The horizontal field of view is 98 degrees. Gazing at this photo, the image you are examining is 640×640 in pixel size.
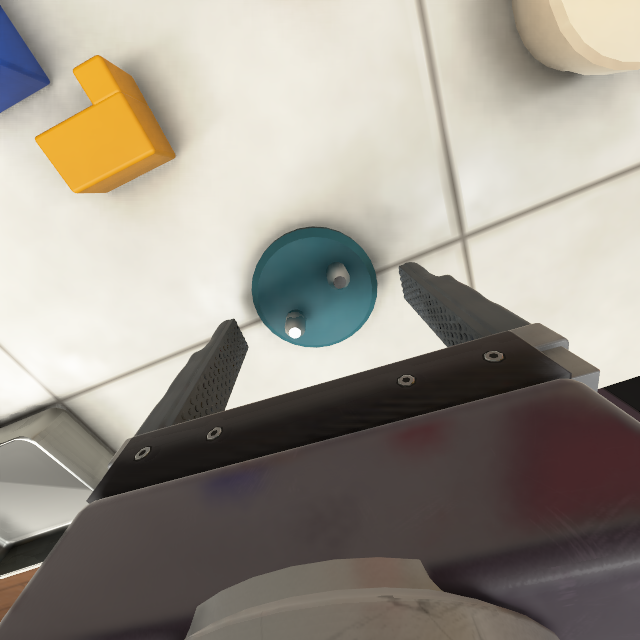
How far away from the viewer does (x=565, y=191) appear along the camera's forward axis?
0.19m

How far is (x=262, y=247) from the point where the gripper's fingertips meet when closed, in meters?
0.06

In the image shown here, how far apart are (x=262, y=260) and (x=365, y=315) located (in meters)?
0.08

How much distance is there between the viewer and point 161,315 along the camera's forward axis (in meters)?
0.21

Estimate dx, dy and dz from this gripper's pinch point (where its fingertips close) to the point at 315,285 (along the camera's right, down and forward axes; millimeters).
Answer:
(-3, -16, 7)

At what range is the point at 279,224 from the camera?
18.7 cm

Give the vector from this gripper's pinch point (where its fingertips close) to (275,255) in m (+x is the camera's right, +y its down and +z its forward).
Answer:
(-0.029, -0.035, -0.003)

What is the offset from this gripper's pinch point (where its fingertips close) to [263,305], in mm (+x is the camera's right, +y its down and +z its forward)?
(-39, -3, 11)

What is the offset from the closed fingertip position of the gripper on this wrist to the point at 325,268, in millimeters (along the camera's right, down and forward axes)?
(4, -27, 2)

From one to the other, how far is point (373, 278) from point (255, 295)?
8.3 centimetres

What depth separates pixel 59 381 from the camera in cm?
23.1

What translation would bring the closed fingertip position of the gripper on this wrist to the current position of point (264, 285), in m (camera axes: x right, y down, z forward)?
(-0.037, -0.016, 0.005)

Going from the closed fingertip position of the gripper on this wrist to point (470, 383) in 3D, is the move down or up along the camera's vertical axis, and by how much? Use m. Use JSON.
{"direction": "down", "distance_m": 0.021}

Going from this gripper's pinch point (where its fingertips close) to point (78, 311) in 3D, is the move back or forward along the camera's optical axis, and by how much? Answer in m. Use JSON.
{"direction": "forward", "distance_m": 0.020}

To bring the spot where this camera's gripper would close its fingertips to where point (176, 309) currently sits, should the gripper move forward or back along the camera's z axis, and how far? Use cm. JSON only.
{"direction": "forward", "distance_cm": 2.3}

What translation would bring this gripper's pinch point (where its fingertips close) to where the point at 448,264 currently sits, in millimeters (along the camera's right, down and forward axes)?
(94, -33, 18)

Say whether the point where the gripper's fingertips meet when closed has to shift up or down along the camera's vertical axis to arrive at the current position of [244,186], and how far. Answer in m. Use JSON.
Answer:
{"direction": "up", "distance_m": 0.077}

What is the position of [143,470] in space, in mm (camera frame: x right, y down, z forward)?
(-43, 37, 68)

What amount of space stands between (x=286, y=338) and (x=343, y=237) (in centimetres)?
8.3

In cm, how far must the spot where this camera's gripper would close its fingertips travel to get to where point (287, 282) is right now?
2.9
